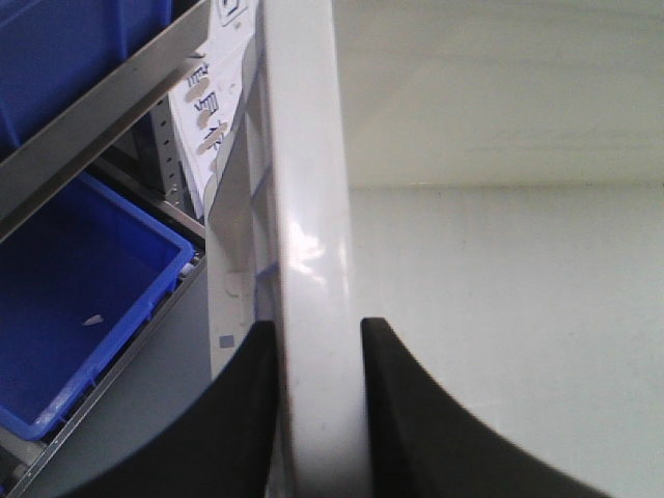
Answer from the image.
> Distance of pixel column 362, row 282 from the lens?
32.3 cm
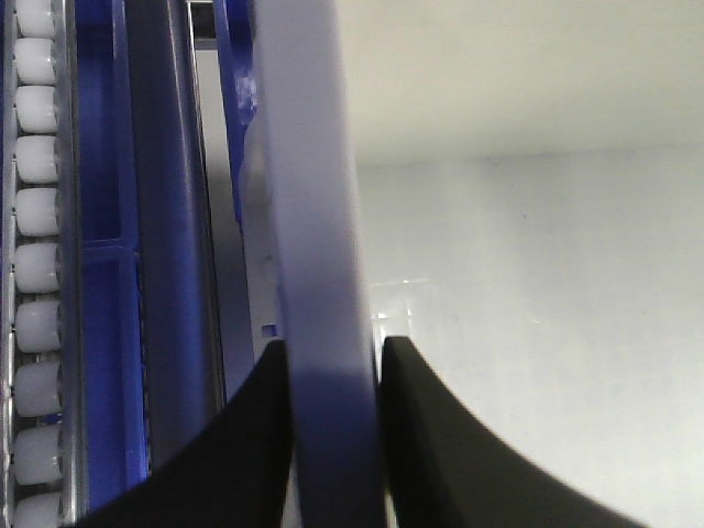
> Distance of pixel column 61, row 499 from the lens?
27.0 cm
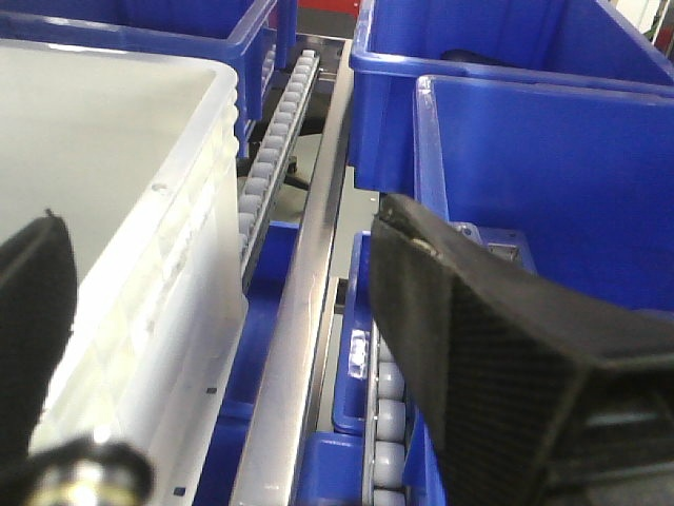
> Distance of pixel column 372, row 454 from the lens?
40.6 cm
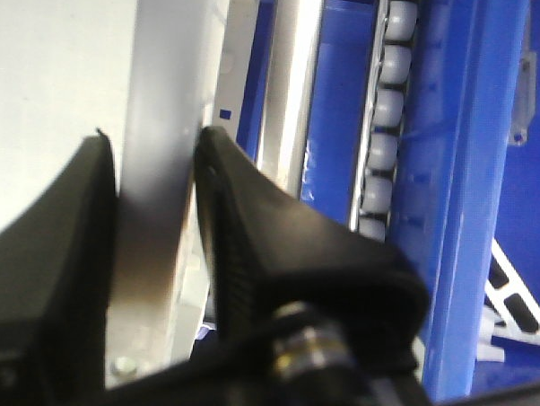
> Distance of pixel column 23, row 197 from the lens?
27.3 cm
